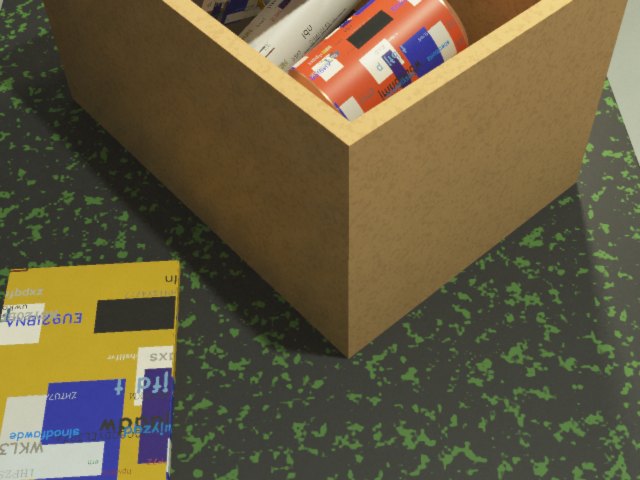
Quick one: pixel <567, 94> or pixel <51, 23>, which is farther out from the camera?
Of pixel <51, 23> and pixel <567, 94>, the one sitting further away is pixel <51, 23>.
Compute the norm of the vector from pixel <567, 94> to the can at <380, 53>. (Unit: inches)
The distance separating pixel <567, 94> and the can at <380, 53> is roughly 5.9 inches.
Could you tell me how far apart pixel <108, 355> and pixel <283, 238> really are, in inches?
The Euclidean distance from pixel <108, 355> to pixel <283, 238> measures 6.1 inches.
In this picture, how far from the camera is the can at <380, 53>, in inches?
As far as I can tell, the can at <380, 53> is 24.0 inches from the camera.
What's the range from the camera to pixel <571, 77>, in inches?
Looking through the camera, pixel <571, 77> is about 25.8 inches away.
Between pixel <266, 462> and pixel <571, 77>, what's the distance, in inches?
Between pixel <266, 462> and pixel <571, 77>, the distance is 13.4 inches.
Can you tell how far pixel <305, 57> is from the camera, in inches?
Pixel <305, 57> appears at a camera distance of 24.7 inches.
